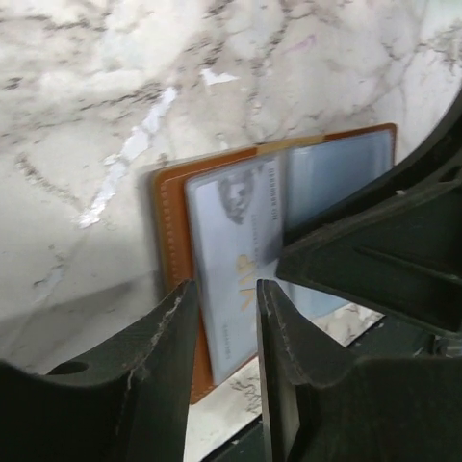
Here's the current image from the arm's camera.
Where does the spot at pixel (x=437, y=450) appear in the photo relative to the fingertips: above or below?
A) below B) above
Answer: A
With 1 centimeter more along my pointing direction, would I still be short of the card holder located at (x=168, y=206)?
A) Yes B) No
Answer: A
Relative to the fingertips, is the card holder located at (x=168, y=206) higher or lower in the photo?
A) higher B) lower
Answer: A
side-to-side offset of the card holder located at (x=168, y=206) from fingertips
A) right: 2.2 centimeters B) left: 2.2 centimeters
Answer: B
